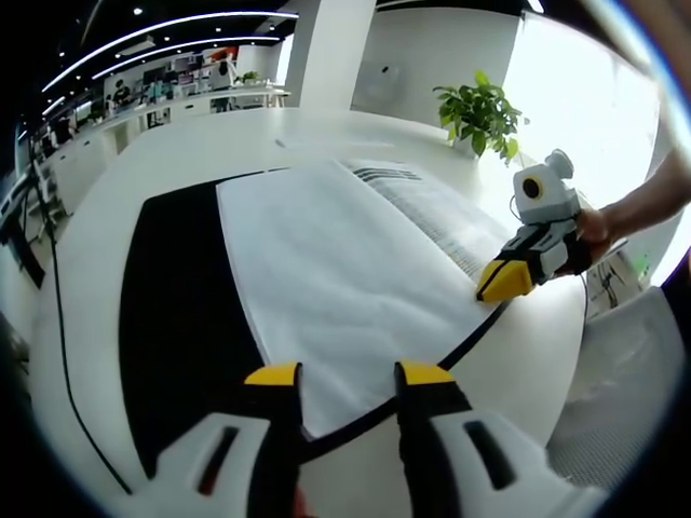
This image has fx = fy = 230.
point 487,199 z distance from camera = 40.6 centimetres.
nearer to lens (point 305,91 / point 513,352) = Point 513,352.
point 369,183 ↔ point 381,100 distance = 326.1 centimetres.
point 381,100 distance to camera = 267.6 centimetres.
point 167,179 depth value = 24.8 centimetres.
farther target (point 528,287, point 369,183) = Point 369,183.
